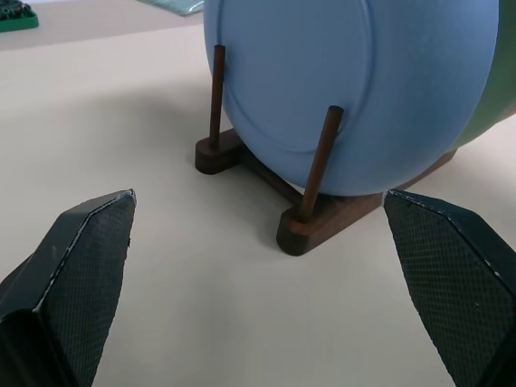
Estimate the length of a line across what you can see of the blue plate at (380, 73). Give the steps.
Actual size ≈ 13.9 cm
Edge pixels: (226, 73), (488, 73)
Size in the image = 488 − 226 = 262 px
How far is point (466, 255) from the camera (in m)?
0.068
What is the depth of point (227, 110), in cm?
24.5
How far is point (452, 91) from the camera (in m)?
0.142
